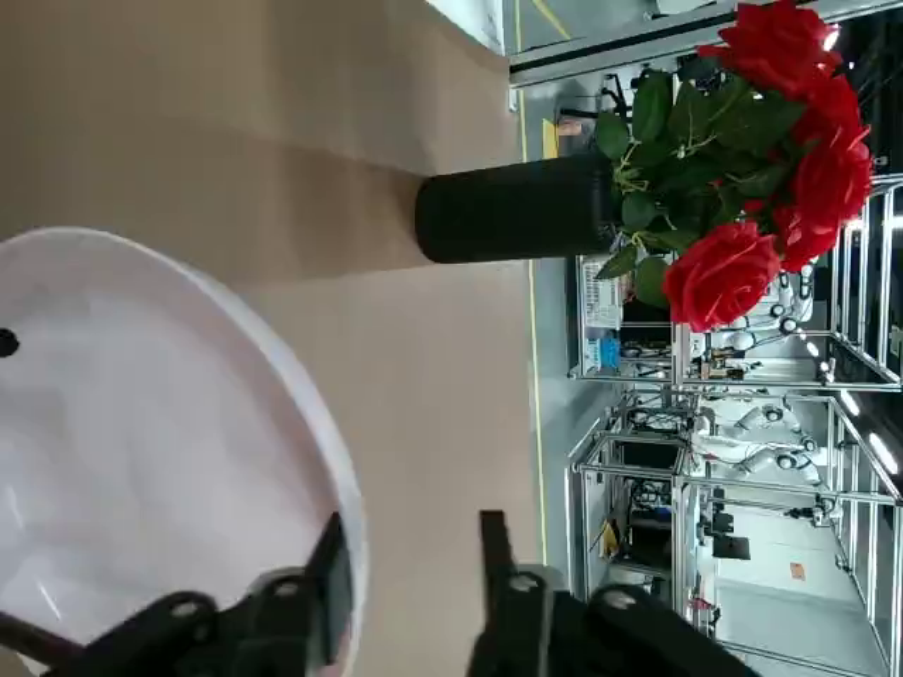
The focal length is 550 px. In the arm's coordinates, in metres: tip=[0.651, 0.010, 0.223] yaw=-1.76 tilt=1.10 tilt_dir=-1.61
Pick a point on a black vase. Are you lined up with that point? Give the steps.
Black vase: pixel (546, 208)
Going straight down, the gripper lands at: (32, 464)
Offset right in the image ≈ 0.345 m
Offset up in the image ≈ 0.182 m
Image right, in the arm's axes = (cos(yaw), sin(yaw)) = (cos(-1.76), sin(-1.76)) = (-0.188, -0.982)
Image up, in the arm's axes = (-sin(yaw), cos(yaw)) = (0.982, -0.188)
Move = offset right * image right + offset up * image up = 0.345 * (-0.188, -0.982) + 0.182 * (0.982, -0.188) = (0.114, -0.373) m
Goal = tip + move = (0.651, 0.010) + (0.114, -0.373) = (0.765, -0.363) m
Distance to move = sqrt(0.114^2 + (-0.373)^2) = 0.390 m
Lined up (within 0.02 m)? 0.390 >= 0.02, so no
